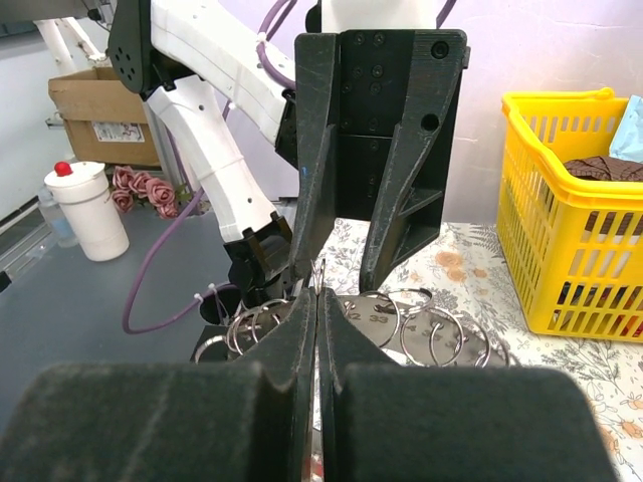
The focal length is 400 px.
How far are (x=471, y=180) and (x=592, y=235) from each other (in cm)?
38.4

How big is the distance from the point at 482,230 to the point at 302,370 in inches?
28.55

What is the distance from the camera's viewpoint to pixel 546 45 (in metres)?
0.62

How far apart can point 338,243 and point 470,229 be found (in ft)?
0.82

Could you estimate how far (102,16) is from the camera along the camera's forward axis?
0.57 m

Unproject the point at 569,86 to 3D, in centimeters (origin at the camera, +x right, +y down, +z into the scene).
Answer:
(41.2, -26.4, 65.1)

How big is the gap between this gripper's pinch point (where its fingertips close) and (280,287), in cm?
41.1

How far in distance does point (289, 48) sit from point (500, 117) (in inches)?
15.20

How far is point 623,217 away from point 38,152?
10.173 ft

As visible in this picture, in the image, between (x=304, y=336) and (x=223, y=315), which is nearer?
(x=304, y=336)

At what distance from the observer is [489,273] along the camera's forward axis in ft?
2.08

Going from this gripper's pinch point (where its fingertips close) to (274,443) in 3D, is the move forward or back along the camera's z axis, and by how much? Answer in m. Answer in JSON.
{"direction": "back", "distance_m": 0.103}

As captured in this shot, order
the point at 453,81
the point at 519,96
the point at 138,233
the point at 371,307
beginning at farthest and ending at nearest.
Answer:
the point at 138,233 > the point at 519,96 > the point at 371,307 > the point at 453,81

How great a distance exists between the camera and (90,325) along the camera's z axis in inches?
22.88

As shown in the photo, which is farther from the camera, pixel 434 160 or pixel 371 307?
pixel 371 307

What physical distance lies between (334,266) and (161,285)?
0.29 meters

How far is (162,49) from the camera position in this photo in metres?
0.39

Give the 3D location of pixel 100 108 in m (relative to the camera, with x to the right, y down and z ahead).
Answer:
(-0.491, -0.303, 0.868)

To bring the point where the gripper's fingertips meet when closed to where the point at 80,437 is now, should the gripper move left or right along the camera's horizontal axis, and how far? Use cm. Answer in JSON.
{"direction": "left", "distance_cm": 1.7}

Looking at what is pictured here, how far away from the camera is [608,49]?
614 mm

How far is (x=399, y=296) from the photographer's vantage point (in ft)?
1.96

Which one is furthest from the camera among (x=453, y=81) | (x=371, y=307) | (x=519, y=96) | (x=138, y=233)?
(x=138, y=233)

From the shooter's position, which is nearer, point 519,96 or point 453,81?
point 453,81

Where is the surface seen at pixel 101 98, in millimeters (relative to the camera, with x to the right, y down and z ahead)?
(-479, -319, 852)

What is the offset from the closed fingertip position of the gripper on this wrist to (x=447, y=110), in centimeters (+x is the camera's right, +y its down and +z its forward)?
(5.7, -7.9, 2.5)

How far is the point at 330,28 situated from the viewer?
0.665ft

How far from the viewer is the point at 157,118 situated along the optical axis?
72.0 cm
